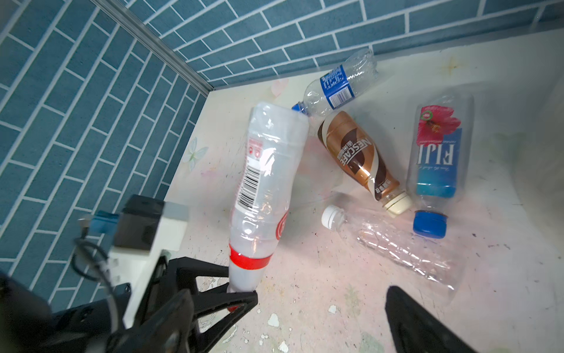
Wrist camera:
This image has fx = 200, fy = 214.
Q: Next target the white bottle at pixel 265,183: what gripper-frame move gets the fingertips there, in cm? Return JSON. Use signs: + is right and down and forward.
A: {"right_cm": -1.7, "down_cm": -1.0, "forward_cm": 9.4}
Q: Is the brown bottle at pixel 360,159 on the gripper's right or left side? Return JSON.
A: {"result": "right"}
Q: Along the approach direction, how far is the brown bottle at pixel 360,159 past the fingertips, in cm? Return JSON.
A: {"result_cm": 19.3}
